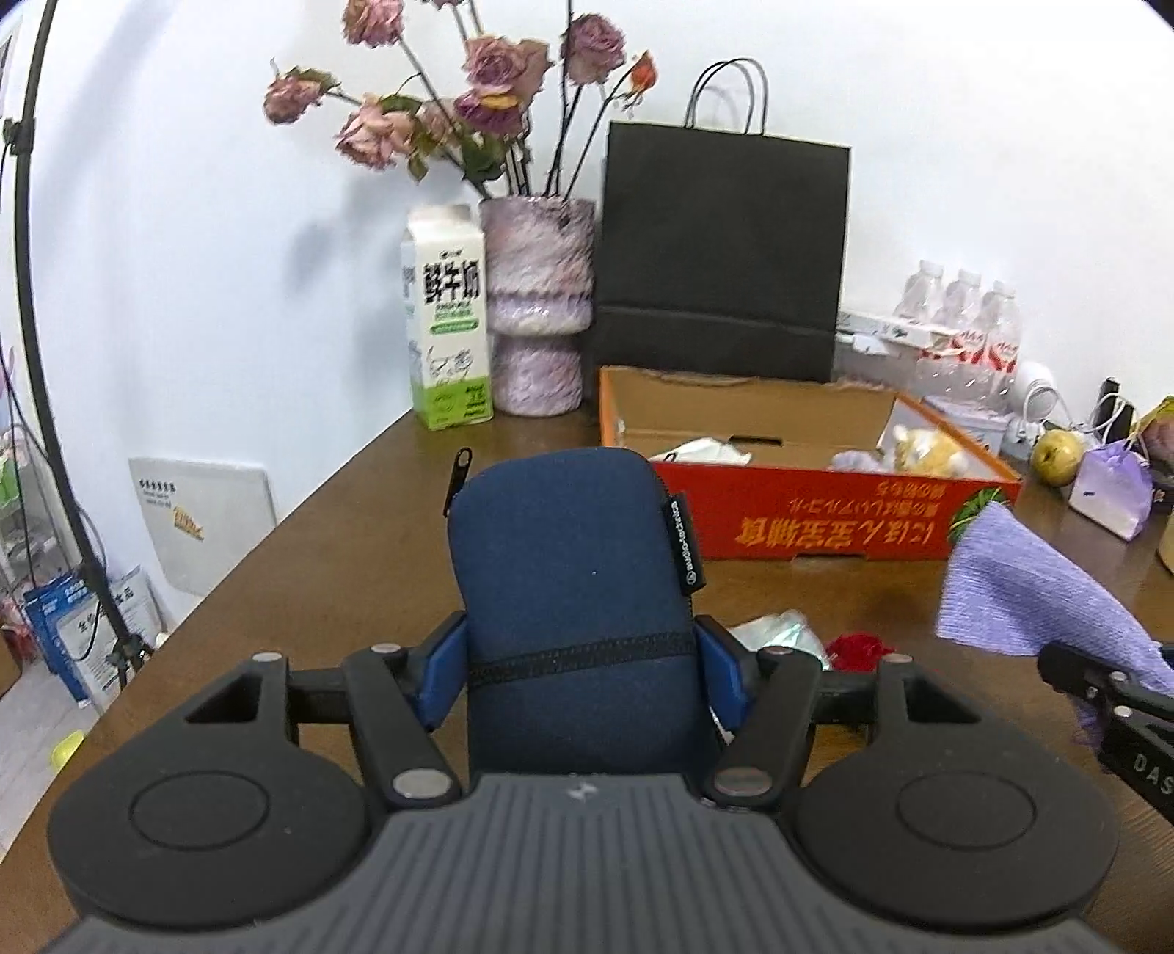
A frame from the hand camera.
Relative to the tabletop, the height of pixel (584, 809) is 145 millimeters.
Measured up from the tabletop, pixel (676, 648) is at 108 millimeters.
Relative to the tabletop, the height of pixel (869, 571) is 0 millimeters.
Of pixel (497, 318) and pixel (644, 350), pixel (497, 318) is higher.
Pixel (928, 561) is 0 millimeters above the tabletop.
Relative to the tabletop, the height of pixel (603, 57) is 377 millimeters.
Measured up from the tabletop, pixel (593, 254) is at 182 millimeters.
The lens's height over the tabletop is 202 millimeters.
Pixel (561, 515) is 127 millimeters above the tabletop.
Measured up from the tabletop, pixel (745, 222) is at 228 millimeters.
